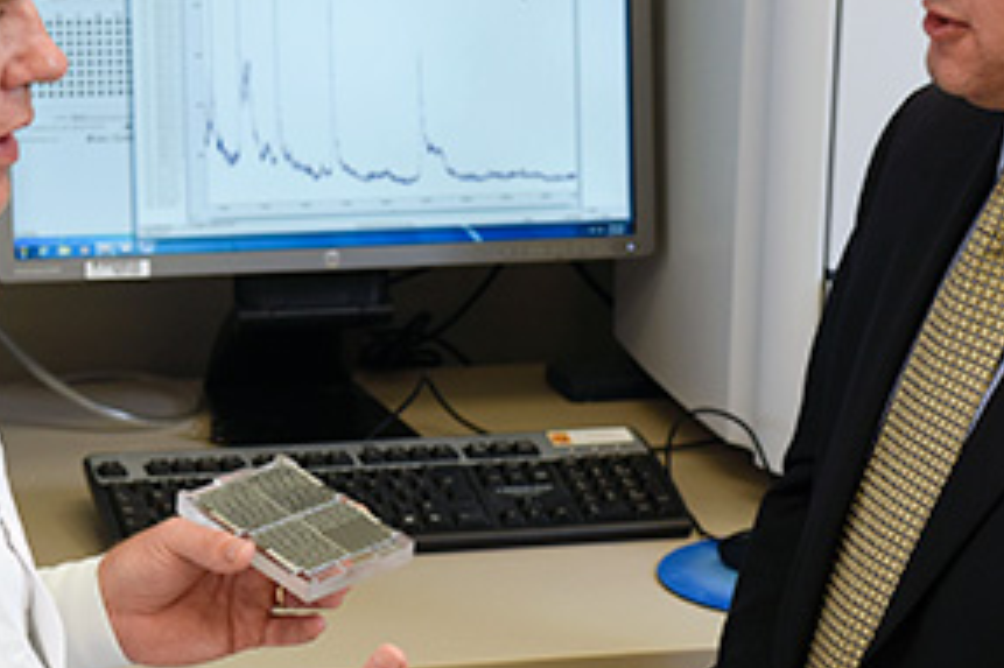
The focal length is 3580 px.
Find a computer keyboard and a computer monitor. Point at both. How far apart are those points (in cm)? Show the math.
Computer keyboard: pixel (435, 484), depth ~ 255.1 cm
Computer monitor: pixel (330, 75), depth ~ 267.3 cm
Gap in the image plane ~ 31.1 cm
Depth gap = 267.3 - 255.1 = 12.2 cm
Total distance = sqrt(gap in the image plane**2 + depth gap**2) = sqrt(31.1**2 + 12.2**2) = 33.4 cm
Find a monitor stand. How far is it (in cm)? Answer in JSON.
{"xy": [295, 361], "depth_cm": 279.1}
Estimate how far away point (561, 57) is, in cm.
271.3
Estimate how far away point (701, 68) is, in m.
2.662
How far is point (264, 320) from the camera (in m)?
2.740
